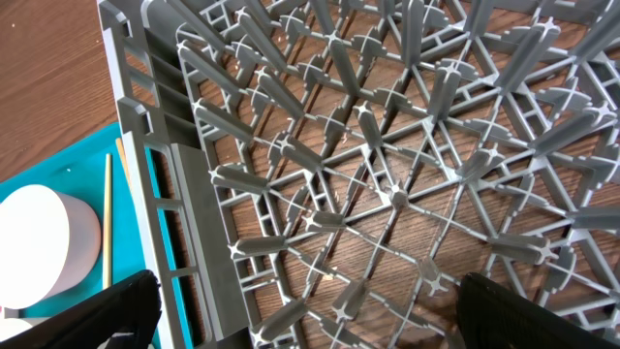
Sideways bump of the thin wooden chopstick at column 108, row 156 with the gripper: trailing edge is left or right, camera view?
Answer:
right
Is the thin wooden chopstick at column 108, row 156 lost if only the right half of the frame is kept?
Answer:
yes
